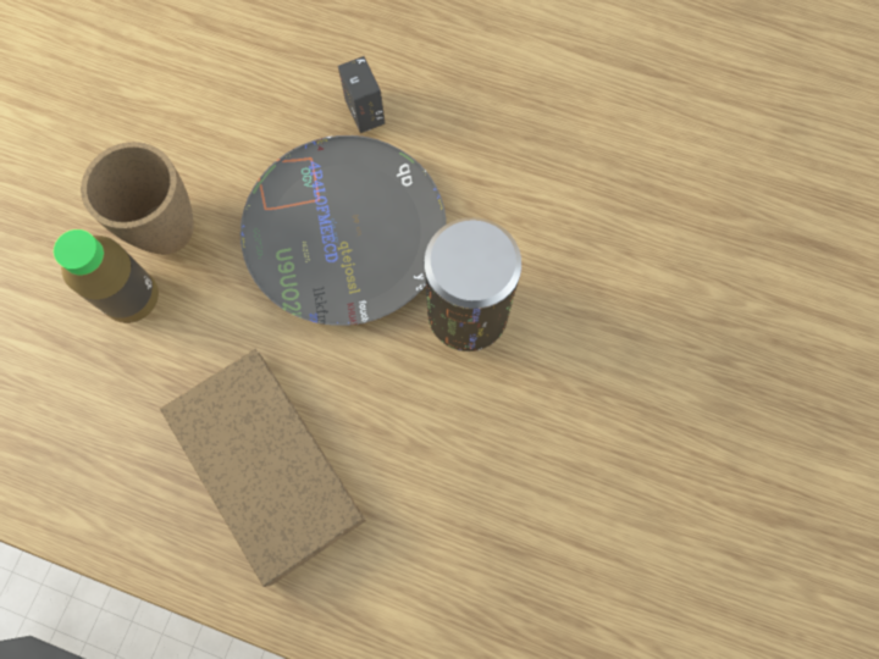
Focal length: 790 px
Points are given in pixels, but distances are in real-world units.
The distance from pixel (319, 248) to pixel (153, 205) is 14.7 cm.
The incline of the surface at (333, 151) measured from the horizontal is 22 deg.
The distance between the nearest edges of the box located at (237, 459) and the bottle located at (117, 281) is 8.4 cm.
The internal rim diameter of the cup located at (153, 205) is 6.3 cm.
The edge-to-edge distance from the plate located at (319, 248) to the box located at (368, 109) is 1.0 cm.
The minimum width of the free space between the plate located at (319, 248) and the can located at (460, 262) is 0.7 cm.
